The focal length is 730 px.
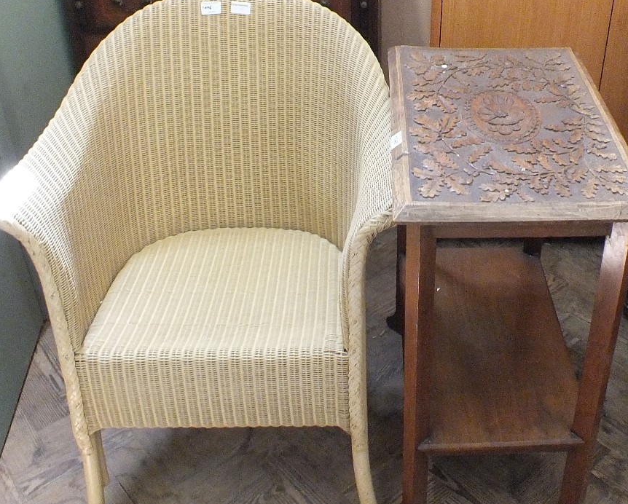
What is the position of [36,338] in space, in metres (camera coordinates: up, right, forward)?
(-0.21, -0.67, 1.77)

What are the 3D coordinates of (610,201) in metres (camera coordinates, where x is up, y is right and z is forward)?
(0.07, 0.39, 0.96)

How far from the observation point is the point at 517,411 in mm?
1258

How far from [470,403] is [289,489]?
15.8 inches

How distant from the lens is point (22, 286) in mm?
1674

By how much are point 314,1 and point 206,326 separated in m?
0.94

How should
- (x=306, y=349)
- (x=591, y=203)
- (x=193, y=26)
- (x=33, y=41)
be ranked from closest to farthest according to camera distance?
1. (x=591, y=203)
2. (x=306, y=349)
3. (x=193, y=26)
4. (x=33, y=41)

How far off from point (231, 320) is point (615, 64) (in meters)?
1.14

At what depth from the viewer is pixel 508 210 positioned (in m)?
0.95

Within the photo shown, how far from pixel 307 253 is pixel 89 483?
56 cm

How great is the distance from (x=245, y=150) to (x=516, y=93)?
21.0 inches

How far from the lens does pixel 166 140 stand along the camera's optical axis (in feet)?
4.67

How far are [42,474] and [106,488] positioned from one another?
0.14m

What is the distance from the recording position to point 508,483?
1.41m

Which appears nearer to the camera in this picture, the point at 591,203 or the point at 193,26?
the point at 591,203

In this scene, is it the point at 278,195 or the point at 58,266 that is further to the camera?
the point at 278,195

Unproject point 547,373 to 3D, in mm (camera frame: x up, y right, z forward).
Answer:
(-223, 426, 1335)

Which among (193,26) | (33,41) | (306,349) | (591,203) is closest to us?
(591,203)

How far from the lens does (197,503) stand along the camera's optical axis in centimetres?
140

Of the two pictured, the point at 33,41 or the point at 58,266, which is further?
the point at 33,41

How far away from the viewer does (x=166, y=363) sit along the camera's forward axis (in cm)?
115

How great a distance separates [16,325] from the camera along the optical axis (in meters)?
1.64

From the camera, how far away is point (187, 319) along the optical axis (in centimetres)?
124
